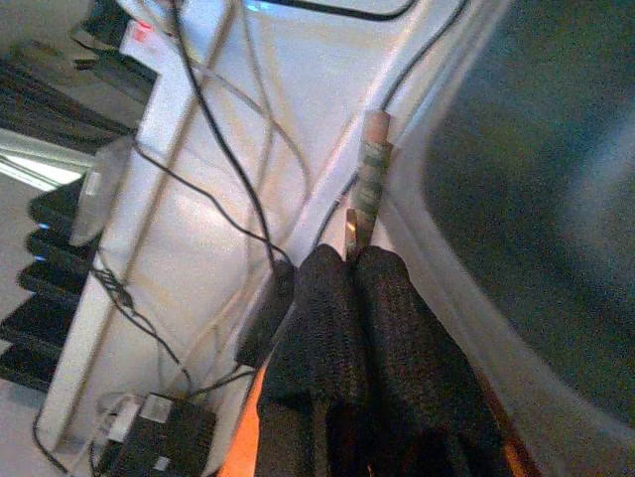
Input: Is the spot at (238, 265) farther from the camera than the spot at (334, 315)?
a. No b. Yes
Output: b
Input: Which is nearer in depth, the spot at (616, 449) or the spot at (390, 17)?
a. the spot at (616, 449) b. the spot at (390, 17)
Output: a
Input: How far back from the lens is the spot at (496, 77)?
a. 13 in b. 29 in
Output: a
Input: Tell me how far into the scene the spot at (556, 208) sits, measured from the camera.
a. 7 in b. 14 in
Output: b
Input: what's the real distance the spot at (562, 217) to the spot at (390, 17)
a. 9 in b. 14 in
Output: a
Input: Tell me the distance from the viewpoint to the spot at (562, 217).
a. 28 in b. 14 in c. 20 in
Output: b
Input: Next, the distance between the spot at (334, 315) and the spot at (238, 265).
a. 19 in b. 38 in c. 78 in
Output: a
